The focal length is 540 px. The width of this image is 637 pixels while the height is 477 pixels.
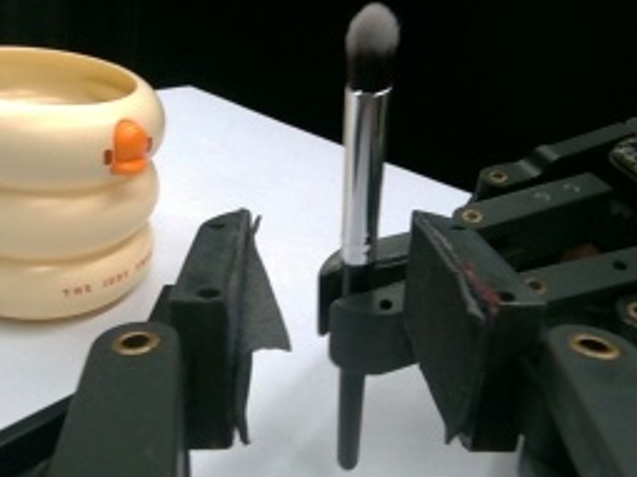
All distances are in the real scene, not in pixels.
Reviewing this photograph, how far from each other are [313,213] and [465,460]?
201 millimetres

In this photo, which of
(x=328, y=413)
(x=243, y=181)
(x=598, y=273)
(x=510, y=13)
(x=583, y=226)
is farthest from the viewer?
(x=510, y=13)

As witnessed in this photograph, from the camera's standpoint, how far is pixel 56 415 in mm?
68

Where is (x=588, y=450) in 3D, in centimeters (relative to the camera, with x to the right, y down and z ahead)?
(2.8, 2.2, 5.9)

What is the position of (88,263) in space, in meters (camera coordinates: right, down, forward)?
(-0.098, 0.011, 0.224)

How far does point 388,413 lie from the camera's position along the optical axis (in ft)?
0.788

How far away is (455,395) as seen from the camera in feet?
0.269

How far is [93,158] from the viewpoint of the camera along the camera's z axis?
0.197 meters

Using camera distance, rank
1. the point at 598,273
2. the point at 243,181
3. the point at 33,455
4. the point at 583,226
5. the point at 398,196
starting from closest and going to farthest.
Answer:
the point at 33,455, the point at 598,273, the point at 583,226, the point at 243,181, the point at 398,196

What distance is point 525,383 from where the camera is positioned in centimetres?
7.4

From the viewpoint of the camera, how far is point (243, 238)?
0.317 feet

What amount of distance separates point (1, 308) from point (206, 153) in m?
0.242

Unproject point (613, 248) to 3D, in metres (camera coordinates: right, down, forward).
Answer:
(0.083, 0.003, 0.160)

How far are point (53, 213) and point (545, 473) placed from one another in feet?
0.617

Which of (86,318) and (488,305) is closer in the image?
(488,305)

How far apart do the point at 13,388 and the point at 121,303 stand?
0.215 feet

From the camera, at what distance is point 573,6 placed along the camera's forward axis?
26.21 inches

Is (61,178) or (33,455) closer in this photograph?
(33,455)

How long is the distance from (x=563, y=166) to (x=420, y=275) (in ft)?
0.309

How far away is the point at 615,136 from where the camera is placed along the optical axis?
16.8 centimetres

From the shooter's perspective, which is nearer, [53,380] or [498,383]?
[498,383]

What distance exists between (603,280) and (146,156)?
0.165 m

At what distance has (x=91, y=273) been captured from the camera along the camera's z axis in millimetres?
225
